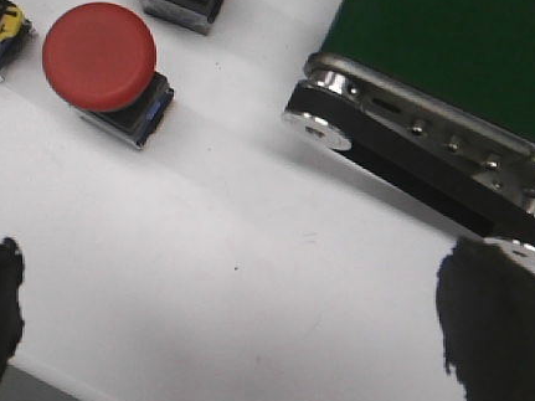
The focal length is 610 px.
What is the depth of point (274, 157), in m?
0.276
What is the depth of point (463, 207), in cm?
24.4
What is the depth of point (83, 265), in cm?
26.3
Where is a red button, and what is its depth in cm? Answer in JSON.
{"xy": [98, 54], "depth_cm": 20.5}
